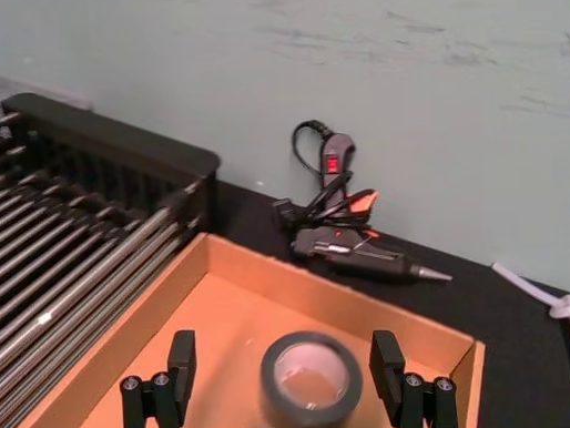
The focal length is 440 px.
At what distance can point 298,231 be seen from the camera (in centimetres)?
34.9

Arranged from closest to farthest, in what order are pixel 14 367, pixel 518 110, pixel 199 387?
pixel 14 367
pixel 199 387
pixel 518 110

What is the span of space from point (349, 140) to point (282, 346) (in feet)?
0.546

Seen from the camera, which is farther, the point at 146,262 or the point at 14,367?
the point at 146,262

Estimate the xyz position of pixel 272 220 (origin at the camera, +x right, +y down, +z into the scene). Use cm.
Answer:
(-1.2, 0.6, 40.3)

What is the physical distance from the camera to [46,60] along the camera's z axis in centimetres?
46.0

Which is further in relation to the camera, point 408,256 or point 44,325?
point 408,256

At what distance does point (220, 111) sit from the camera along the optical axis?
0.398m

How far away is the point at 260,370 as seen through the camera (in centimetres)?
28.1

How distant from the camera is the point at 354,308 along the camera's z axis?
0.295 meters

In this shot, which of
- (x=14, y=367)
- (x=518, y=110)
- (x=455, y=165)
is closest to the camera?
(x=14, y=367)

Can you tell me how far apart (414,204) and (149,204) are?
21.8cm

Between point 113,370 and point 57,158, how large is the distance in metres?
0.213

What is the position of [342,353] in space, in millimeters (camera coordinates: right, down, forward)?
(34, 84, 264)

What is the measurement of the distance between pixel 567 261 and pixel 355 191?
170mm

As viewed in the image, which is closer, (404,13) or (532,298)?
(404,13)

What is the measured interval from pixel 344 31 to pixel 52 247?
0.901 ft

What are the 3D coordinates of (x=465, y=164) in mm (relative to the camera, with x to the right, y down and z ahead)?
(134, -37, 329)

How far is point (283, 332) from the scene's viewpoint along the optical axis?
306 millimetres

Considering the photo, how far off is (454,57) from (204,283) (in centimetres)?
23.8

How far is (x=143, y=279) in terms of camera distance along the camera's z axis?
0.278 meters

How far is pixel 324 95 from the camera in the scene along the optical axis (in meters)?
0.346

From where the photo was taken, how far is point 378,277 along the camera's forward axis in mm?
347
